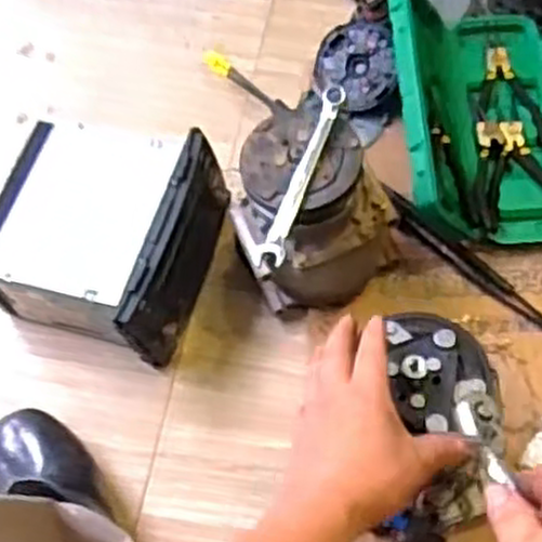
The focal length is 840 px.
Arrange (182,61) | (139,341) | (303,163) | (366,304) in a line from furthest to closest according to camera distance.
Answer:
(182,61)
(366,304)
(139,341)
(303,163)

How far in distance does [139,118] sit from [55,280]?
30.4 centimetres

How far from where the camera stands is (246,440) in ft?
2.709

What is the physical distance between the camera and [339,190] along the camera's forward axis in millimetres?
705

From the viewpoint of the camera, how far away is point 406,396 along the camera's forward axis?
61.0cm

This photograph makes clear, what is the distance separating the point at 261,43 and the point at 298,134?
0.356m

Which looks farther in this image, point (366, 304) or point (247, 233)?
point (366, 304)

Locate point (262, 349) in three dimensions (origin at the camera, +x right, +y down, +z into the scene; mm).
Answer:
(-9, 81, 859)

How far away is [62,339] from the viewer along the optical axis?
0.871 meters

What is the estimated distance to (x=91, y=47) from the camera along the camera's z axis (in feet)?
3.472

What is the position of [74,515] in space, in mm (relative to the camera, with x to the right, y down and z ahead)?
(-140, 174, 606)

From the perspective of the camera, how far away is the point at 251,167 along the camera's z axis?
0.722m

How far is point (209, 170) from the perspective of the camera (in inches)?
33.49

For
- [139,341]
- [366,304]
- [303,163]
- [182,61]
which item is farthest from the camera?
[182,61]

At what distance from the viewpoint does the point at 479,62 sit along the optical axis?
958mm

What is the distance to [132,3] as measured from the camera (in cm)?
109.2

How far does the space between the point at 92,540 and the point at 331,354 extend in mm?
216

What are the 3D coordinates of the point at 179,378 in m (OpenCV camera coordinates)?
(-0.093, 0.108, 0.854)

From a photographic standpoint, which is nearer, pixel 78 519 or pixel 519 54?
pixel 78 519

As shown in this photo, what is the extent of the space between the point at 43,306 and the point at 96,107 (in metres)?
0.312

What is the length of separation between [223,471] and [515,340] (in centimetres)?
31.9

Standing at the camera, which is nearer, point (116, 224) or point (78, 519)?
point (78, 519)

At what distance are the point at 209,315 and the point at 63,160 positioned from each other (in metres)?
0.213
